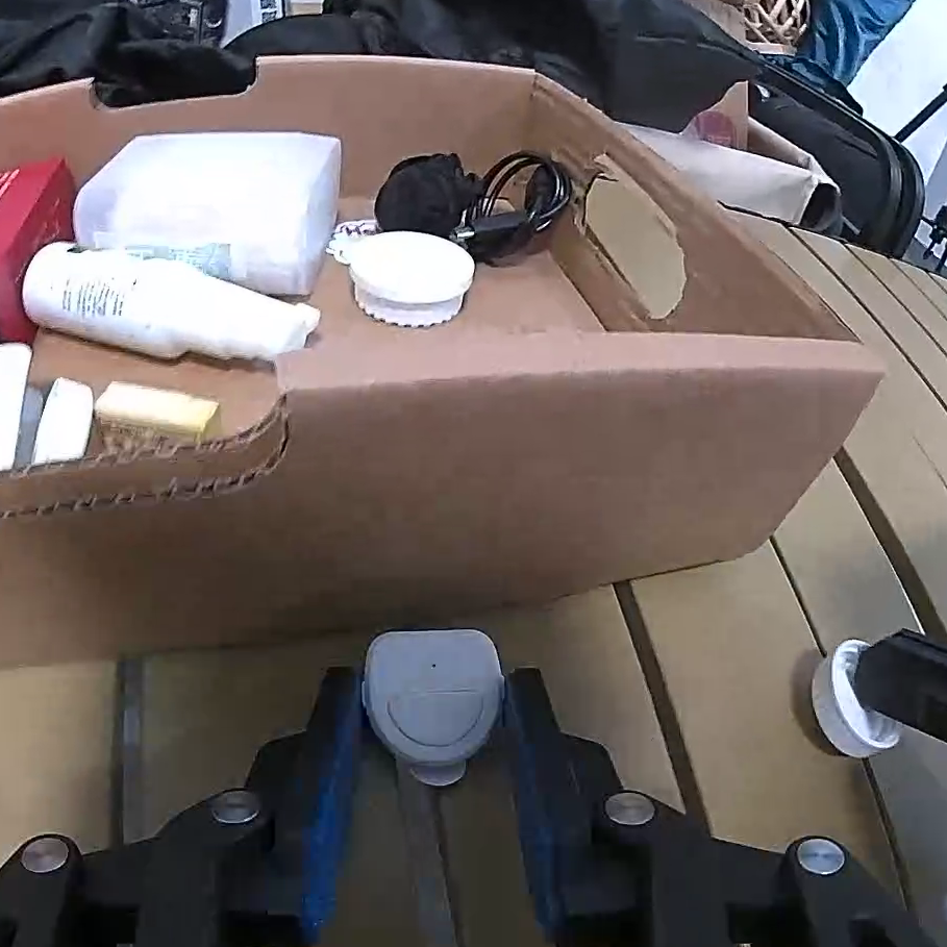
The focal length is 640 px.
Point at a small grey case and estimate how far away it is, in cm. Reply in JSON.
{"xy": [433, 707], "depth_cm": 11.8}
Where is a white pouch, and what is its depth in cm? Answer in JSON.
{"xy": [218, 205], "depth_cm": 17.7}
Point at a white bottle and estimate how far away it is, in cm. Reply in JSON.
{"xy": [155, 304], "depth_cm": 16.3}
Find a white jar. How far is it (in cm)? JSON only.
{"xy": [413, 275], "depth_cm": 19.3}
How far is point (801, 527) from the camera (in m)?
0.18
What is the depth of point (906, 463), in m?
0.21
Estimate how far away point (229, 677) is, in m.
0.13
